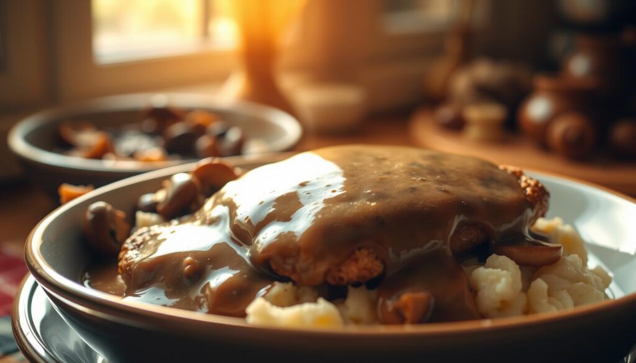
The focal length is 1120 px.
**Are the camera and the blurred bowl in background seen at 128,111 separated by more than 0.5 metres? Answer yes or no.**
Yes.

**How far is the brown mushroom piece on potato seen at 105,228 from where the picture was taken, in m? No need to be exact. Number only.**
0.42

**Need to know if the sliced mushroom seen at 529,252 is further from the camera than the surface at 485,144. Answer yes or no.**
No.

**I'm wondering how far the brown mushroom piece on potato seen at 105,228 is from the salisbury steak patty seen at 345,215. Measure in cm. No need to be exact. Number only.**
11

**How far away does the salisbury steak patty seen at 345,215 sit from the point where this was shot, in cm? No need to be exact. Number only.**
36

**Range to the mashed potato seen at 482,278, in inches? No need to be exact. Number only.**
14

